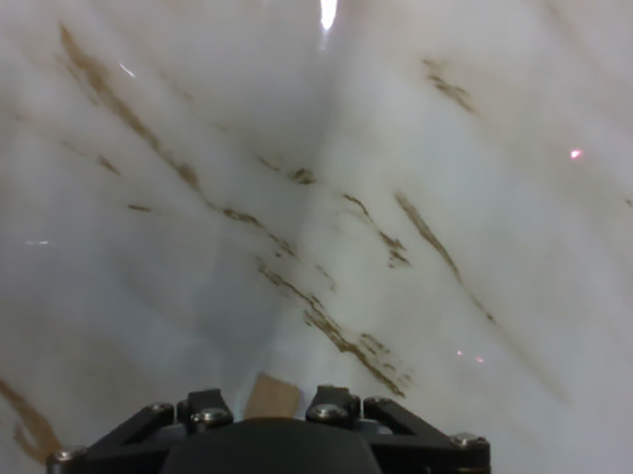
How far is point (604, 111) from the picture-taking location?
0.28 m

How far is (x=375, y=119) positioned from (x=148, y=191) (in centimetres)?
10.9

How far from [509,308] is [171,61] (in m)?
0.19

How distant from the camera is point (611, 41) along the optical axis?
0.912ft

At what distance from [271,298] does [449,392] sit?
92 millimetres

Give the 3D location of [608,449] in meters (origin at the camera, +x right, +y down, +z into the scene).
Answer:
(0.132, 0.096, 0.283)

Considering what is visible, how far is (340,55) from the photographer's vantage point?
0.28 m

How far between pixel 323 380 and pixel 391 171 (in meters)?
0.10

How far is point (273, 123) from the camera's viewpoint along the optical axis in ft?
0.90

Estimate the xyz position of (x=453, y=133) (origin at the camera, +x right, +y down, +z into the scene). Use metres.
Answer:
(0.062, -0.047, 0.277)

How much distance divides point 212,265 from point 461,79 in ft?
0.47

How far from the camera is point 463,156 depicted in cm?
27.8

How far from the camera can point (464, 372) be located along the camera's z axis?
28.0cm

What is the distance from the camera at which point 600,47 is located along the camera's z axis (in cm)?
27.8

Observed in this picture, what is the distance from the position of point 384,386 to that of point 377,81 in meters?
0.14

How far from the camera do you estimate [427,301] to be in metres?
0.28

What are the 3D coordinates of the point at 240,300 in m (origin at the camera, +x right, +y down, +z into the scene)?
(-0.035, 0.029, 0.277)

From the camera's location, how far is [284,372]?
278mm
